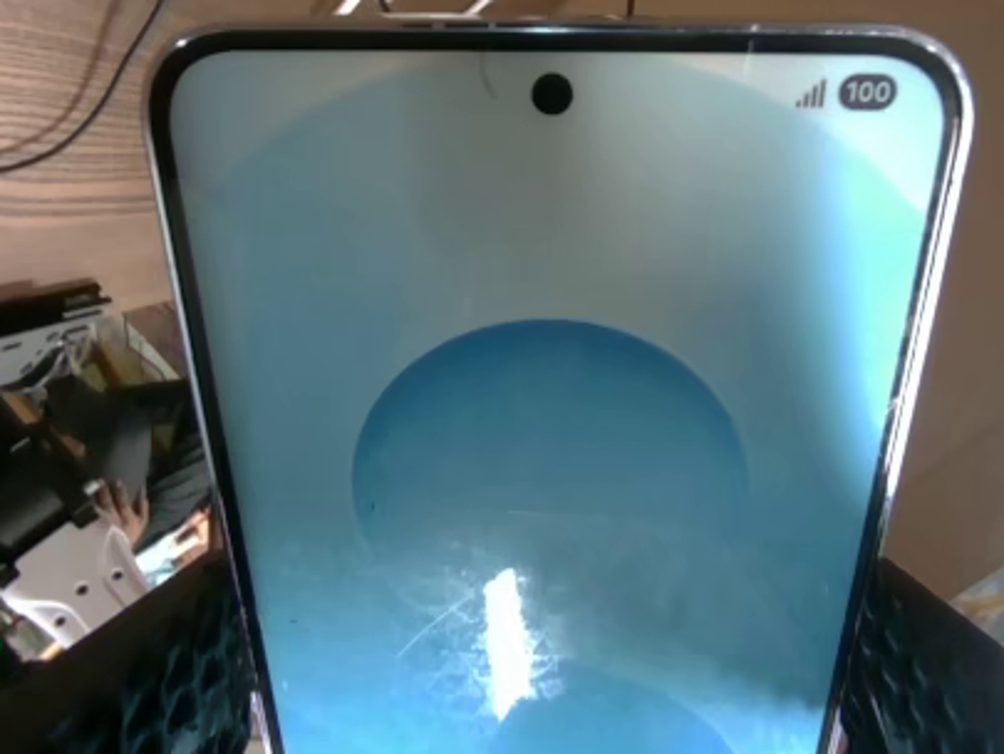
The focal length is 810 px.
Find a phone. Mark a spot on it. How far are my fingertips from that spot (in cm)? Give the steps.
Where the fingertips would meet: pixel (541, 595), depth ≈ 9.5 cm
Phone: pixel (556, 244), depth ≈ 7.6 cm
Forward = object depth − fingertip depth = 7.6 − 9.5 = -1.9 cm
Right of the fingertips ≈ 0.2 cm
Down from the fingertips ≈ -4.0 cm
Straight-line distance = √(forward² + right² + down²) = √((-1.9)² + 0.2² + (-4.0)²) = 4.4 cm
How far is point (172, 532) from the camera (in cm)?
186.0
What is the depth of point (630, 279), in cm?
7.7
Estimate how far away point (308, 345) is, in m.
0.081
